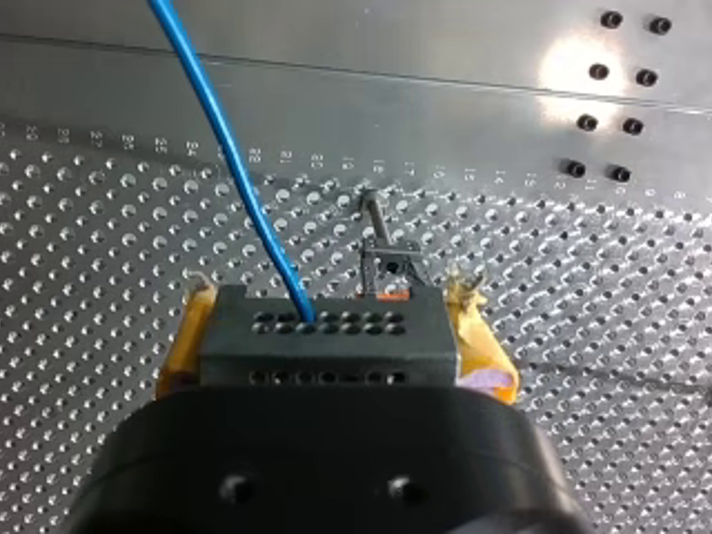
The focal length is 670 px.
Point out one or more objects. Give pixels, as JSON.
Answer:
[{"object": "blue cable", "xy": [232, 163]}]

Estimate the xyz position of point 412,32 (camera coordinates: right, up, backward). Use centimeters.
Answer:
(3.6, 14.8, -43.1)

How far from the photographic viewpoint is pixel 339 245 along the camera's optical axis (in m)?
0.475

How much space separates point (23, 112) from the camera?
0.436 metres

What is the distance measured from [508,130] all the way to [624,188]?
0.300ft

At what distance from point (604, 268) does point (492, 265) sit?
3.12 inches

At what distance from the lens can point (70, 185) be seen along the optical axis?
0.452m

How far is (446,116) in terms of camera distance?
0.448 meters

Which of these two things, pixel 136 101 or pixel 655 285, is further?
pixel 655 285

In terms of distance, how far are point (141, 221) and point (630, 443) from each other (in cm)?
41.3

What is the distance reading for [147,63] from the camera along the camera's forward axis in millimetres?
430

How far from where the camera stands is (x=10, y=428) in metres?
0.514

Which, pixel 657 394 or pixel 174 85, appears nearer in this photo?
pixel 174 85

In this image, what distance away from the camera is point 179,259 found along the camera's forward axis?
47.6cm

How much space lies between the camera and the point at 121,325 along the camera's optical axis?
1.603 feet

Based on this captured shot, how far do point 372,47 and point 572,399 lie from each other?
303 millimetres

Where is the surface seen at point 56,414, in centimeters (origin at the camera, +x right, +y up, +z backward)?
(-23.3, -11.5, -51.2)

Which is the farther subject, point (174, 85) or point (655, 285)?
point (655, 285)
